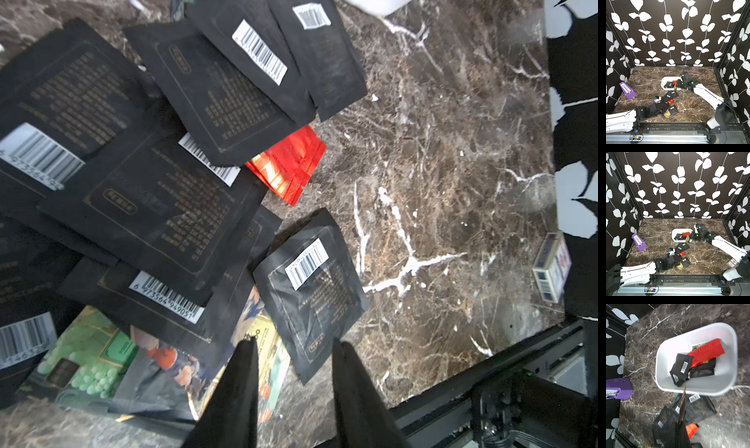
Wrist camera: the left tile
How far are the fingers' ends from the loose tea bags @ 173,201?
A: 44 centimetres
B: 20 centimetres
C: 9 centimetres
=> C
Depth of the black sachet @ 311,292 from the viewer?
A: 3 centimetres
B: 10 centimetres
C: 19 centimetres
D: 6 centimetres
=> C
